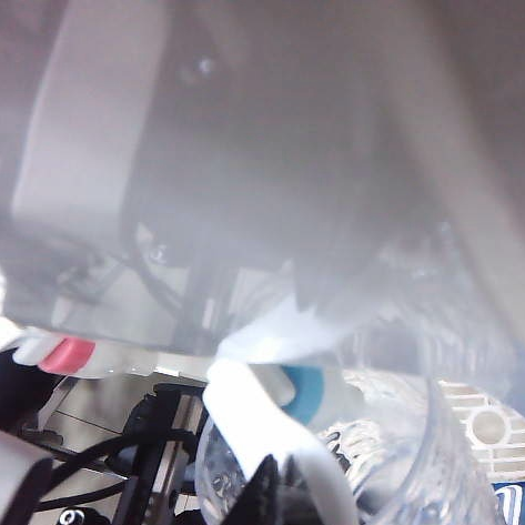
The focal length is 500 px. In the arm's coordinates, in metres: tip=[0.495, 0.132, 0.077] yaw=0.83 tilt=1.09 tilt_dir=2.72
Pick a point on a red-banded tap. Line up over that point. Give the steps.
Red-banded tap: pixel (64, 355)
Going straight down, the gripper lands at: (283, 462)
Error right in the image ≈ -0.116 m
Error up in the image ≈ 0.041 m
Image right, in the arm's axes = (cos(yaw), sin(yaw)) = (cos(0.83), sin(0.83)) = (0.675, 0.738)
Image up, in the arm's axes = (-sin(yaw), cos(yaw)) = (-0.738, 0.675)
Move = error right × image right + error up × image up = -0.116 × (0.675, 0.738) + 0.041 × (-0.738, 0.675) = (-0.109, -0.058) m
Goal = tip + move = (0.495, 0.132) + (-0.109, -0.058) = (0.386, 0.074) m
Length of the move = √((-0.109)² + (-0.058)²) = 0.123 m
Lined up to begin with (within 0.02 m)? 0.123 ≥ 0.02, so no
